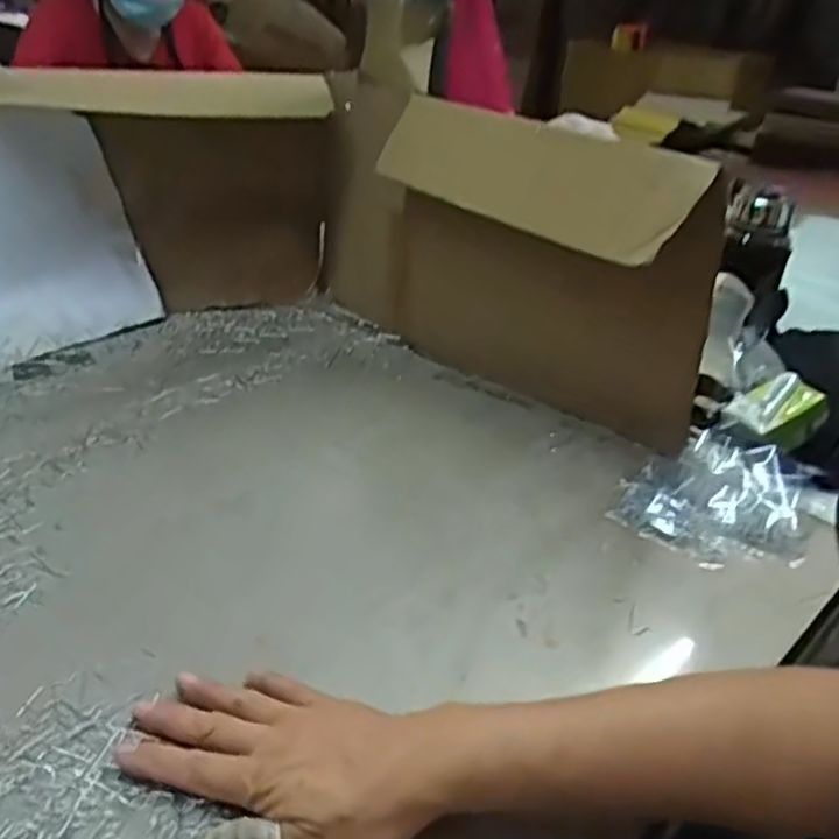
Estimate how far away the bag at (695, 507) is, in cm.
63.4
